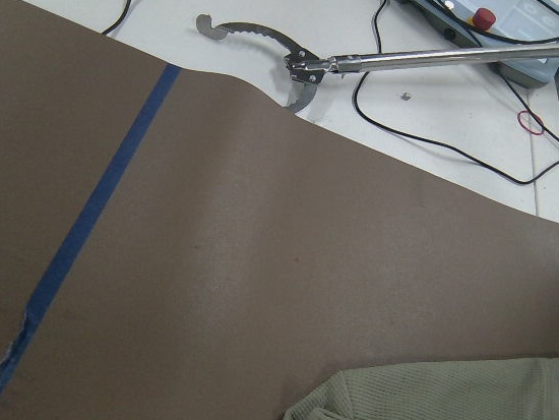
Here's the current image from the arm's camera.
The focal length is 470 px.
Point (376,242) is 0.0 cm above the tabletop.
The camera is 24.2 cm above the tabletop.
